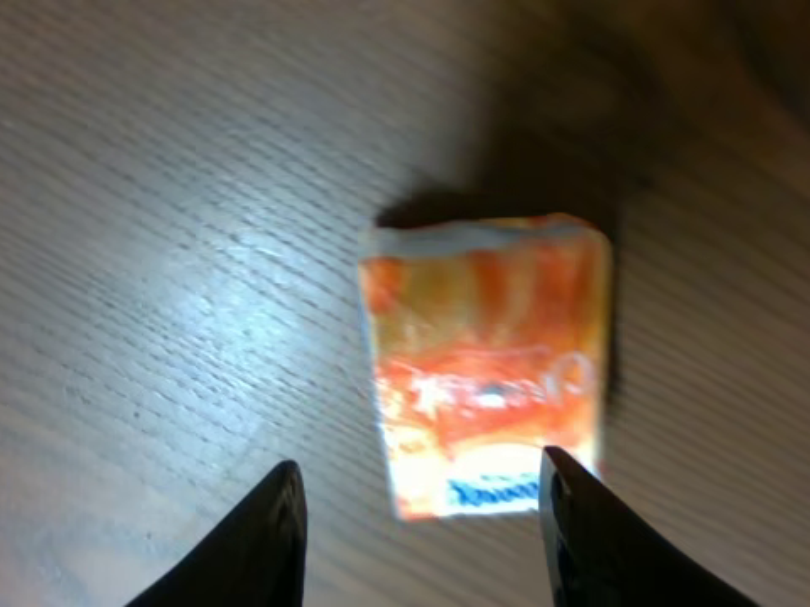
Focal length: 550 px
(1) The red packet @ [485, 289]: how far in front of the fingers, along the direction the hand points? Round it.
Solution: approx. 0.03 meters
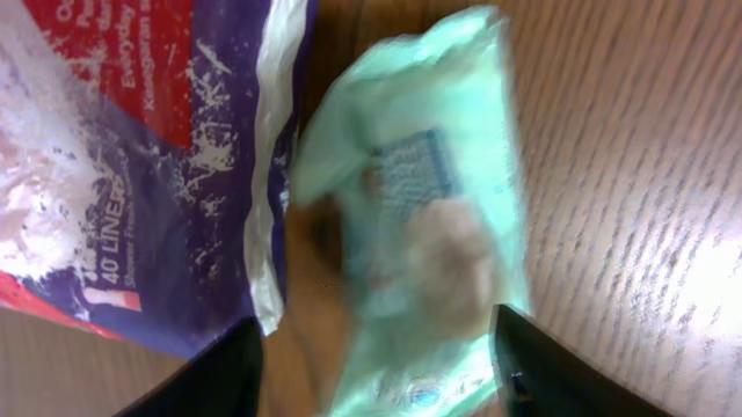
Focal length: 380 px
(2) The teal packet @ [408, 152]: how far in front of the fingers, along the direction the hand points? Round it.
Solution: approx. 0.04 meters
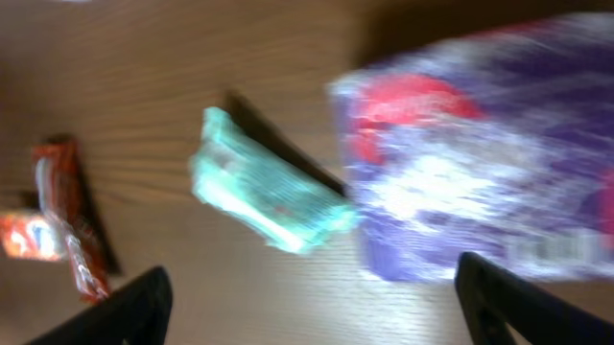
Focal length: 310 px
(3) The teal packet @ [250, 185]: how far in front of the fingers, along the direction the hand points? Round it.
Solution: approx. 0.13 meters
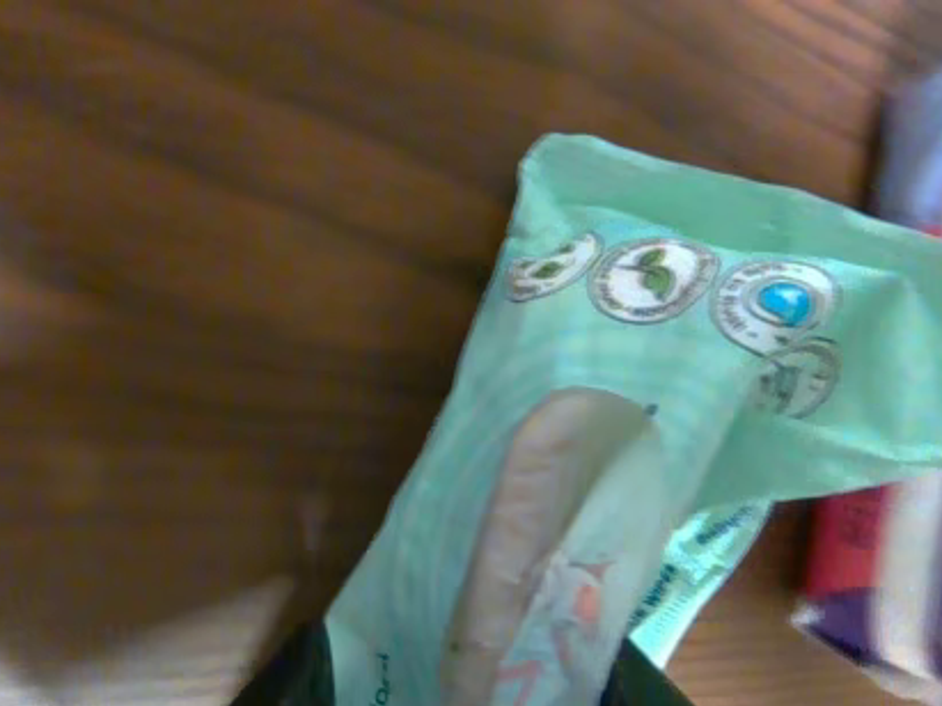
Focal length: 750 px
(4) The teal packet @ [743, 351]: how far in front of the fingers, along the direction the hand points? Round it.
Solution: approx. 0.01 meters
